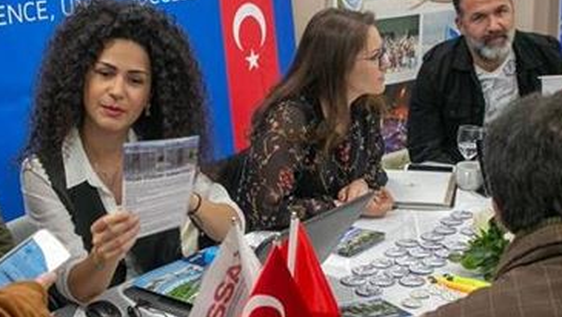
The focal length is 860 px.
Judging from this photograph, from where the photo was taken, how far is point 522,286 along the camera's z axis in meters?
1.10

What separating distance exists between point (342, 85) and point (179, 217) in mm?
1193

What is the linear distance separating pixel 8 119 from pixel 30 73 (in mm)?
173

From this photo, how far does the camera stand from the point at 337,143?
2.64 m

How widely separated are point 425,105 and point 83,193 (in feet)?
5.86

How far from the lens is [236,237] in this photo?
1430 mm

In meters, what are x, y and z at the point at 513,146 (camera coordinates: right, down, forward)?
(0.33, -0.02, 1.22)

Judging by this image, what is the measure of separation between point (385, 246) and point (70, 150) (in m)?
0.82

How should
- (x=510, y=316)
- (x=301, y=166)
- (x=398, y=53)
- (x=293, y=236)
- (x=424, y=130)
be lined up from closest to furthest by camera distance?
1. (x=510, y=316)
2. (x=293, y=236)
3. (x=301, y=166)
4. (x=424, y=130)
5. (x=398, y=53)

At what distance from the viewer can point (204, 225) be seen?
85.2 inches

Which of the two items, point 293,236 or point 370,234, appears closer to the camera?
point 293,236

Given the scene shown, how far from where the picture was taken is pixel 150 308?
181cm

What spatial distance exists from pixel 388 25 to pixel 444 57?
1067 millimetres

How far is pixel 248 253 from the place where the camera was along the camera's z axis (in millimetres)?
1421

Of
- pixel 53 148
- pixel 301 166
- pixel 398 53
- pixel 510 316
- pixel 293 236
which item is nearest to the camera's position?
pixel 510 316

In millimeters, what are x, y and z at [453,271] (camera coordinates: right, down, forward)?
(400, 263, 1992)

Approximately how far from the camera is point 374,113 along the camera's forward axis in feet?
9.22

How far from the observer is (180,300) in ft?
5.90

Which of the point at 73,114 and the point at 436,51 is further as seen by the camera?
the point at 436,51

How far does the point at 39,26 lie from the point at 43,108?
88cm

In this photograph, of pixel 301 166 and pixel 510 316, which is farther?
pixel 301 166

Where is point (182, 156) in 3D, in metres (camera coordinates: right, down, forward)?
(-0.17, 0.00, 1.49)

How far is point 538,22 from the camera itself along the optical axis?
5739mm
